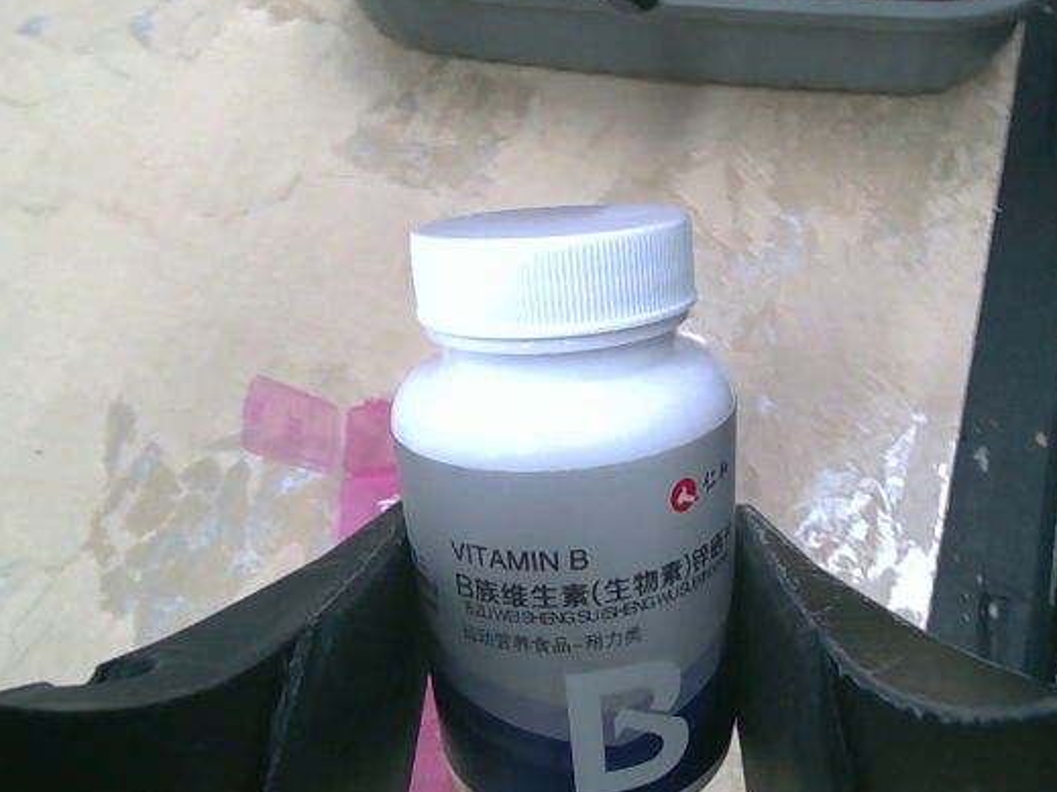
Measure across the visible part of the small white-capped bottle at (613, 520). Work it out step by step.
True size ≈ 4.5 cm
Opposite edges: (408, 526), (732, 517)
Size in the image = √((732 - 408)² + (526 - 517)²) = 324 px
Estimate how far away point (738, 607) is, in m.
0.124
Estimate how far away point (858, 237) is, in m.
0.328
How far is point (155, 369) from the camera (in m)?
0.343
